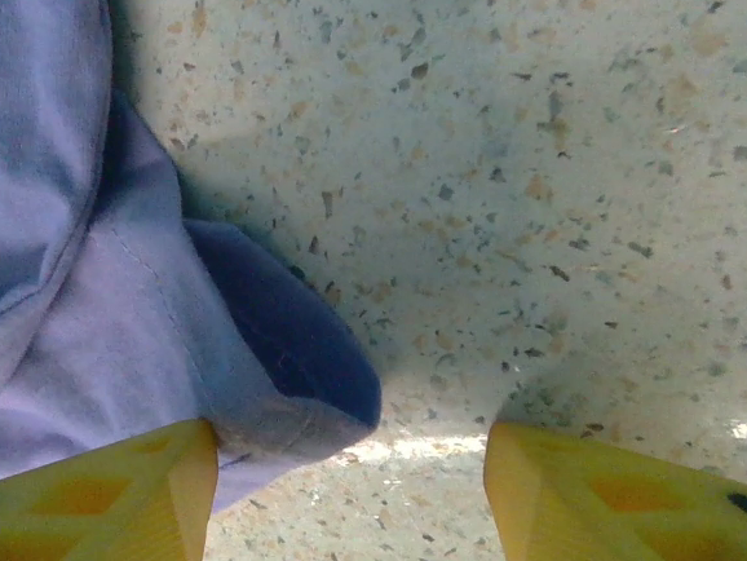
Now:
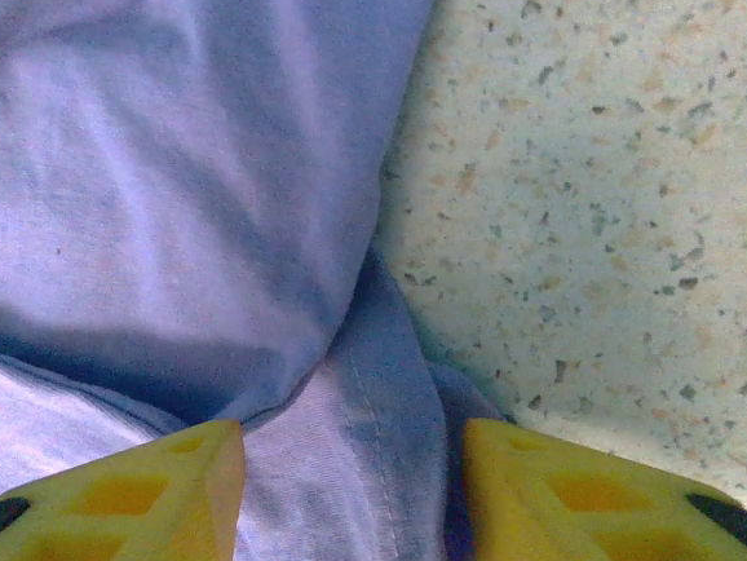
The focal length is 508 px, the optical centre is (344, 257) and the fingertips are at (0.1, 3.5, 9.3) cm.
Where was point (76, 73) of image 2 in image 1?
out of view
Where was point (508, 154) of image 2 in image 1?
out of view
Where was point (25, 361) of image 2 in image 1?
out of view
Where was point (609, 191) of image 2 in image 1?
out of view
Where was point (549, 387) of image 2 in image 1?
[323, 224]
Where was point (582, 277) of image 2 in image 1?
[324, 93]
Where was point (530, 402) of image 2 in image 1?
[310, 246]
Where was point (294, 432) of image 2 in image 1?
[80, 320]
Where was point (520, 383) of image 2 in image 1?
[296, 228]
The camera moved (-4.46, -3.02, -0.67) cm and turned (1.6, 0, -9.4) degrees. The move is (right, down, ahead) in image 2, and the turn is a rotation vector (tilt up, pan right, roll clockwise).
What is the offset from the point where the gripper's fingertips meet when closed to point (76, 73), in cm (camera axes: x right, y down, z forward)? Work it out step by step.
Match in image 1: out of view, so can't triangulate
Estimated depth ≈ 11.2 cm
Right of the camera = (x − centre x) × depth ÷ focal length = (76 − 344) × 11.2 ÷ 508 = -5.9 cm
Down from the camera = (y − centre y) × depth ÷ focal length = (73 − 257) × 11.2 ÷ 508 = -4.1 cm
Offset = (right, down, depth) − fingertips = (-5.9, -4.1, 11.2) − (0.1, 3.5, 9.3) = (-6.0, -7.6, 1.9) cm
Would closing now pinch that exact spot? no
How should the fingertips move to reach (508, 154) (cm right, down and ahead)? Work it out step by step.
Match in image 1: out of view, so can't triangulate
Estimated depth ≈ 9.9 cm
Right of the camera = (x − centre x) × depth ÷ focal length = (508 − 344) × 9.9 ÷ 508 = 3.2 cm
Down from the camera = (y − centre y) × depth ÷ focal length = (154 − 257) × 9.9 ÷ 508 = -2.0 cm
Offset = (right, down, depth) − fingertips = (3.2, -2.0, 9.9) − (0.1, 3.5, 9.3) = (3.1, -5.5, 0.6) cm
Would closing now pinch that exact spot? no
